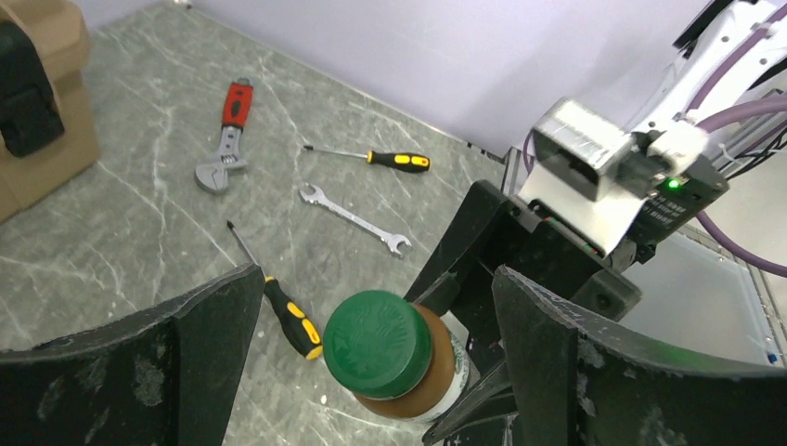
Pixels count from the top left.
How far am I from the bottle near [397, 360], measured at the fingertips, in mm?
32 millimeters
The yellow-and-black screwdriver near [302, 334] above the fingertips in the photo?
no
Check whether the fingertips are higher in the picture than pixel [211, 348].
yes
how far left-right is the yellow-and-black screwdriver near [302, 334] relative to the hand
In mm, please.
88 millimeters to the left
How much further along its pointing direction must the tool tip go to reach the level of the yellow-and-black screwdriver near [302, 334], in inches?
3.6 inches
